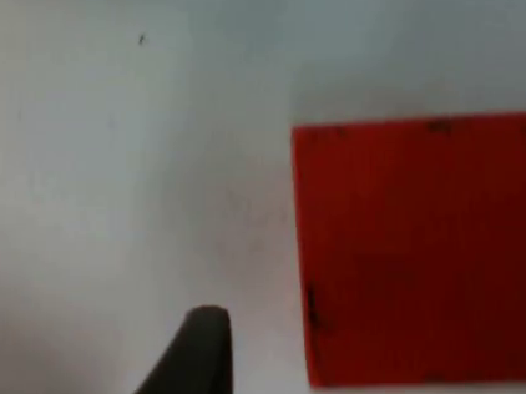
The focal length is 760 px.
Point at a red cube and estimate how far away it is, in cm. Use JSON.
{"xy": [430, 281], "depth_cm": 15.0}
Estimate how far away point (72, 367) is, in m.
0.199
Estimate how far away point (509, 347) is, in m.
0.146
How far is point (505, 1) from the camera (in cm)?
20.6
